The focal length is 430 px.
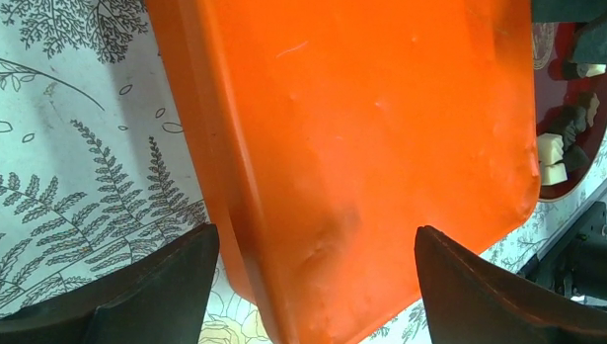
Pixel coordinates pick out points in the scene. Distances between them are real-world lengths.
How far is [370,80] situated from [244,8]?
0.057m

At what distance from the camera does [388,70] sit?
0.167 meters

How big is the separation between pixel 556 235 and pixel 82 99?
0.454 meters

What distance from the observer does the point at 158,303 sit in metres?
0.097

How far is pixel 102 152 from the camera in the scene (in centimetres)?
16.3

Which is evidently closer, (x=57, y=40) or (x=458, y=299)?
(x=458, y=299)

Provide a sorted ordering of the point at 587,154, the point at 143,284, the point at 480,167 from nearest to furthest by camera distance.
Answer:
the point at 143,284
the point at 480,167
the point at 587,154

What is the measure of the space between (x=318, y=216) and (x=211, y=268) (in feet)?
0.131

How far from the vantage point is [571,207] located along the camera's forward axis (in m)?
0.457

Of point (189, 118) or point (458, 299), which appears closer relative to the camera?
point (458, 299)

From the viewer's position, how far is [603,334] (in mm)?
51

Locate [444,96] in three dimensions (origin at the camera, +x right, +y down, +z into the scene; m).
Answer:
(0.064, -0.034, 0.189)

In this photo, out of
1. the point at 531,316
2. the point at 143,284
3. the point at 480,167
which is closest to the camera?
the point at 531,316

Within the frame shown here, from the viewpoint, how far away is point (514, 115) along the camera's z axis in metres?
0.222

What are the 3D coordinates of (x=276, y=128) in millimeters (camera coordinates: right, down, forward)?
(-8, -14, 137)

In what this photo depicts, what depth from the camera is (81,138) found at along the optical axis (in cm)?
15.8

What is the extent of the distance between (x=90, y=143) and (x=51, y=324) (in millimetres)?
111

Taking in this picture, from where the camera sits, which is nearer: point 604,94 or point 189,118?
point 189,118

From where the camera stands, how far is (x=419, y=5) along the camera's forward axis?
0.175 m

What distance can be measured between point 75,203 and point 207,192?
0.161ft

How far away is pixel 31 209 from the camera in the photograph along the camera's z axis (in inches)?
5.91

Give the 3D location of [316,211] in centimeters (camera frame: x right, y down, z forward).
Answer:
(0.5, 1.4, 14.8)
